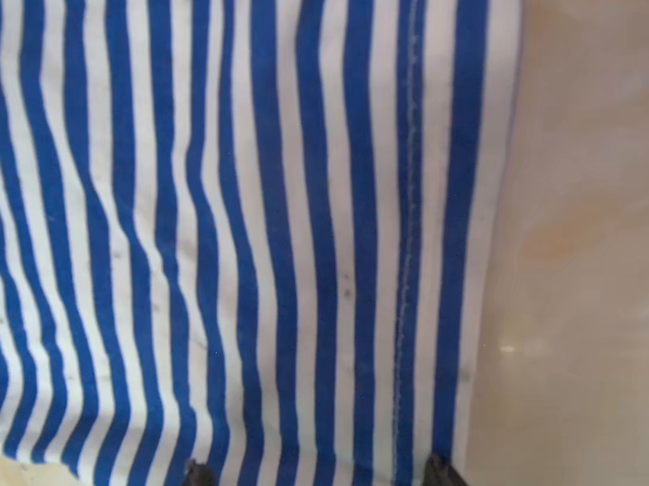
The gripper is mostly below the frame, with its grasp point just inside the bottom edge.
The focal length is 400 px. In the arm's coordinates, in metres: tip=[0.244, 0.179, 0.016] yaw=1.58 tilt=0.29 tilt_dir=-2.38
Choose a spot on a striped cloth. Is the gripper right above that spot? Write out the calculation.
Striped cloth: pixel (134, 162)
Where the gripper would land: (317, 466)
Offset right in the image ≈ -0.039 m
Offset up in the image ≈ 0.069 m
Image right, in the arm's axes = (cos(yaw), sin(yaw)) = (cos(1.58), sin(1.58)) = (-0.009, 1.000)
Image up, in the arm's axes = (-sin(yaw), cos(yaw)) = (-1.000, -0.009)
Move = offset right × image right + offset up × image up = -0.039 × (-0.009, 1.000) + 0.069 × (-1.000, -0.009) = (-0.069, -0.040) m
New position = tip + move = (0.244, 0.179) + (-0.069, -0.040) = (0.175, 0.139) m
Distance to move = √((-0.069)² + (-0.040)²) = 0.080 m
Lined up (within 0.02 m)? 0.080 ≥ 0.02, so no
